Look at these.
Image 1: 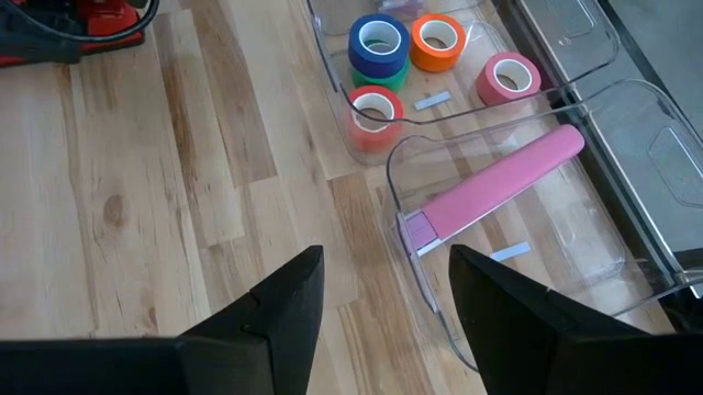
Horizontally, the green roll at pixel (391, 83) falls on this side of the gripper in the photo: right
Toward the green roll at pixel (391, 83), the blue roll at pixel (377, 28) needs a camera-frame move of 2 cm to the right, 5 cm down and 1 cm forward.
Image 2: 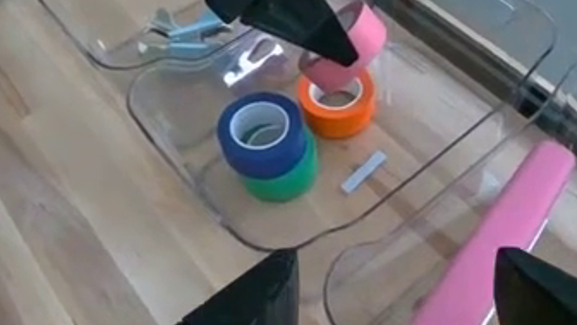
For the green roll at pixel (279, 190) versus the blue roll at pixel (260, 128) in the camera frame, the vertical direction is down.
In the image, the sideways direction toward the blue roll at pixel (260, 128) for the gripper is left.
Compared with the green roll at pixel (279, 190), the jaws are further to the right in the image.
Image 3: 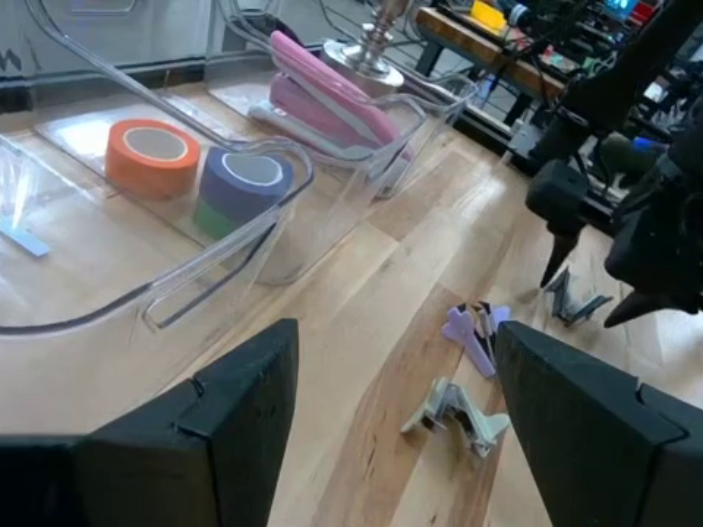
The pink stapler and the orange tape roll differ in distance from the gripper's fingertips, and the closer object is the orange tape roll.
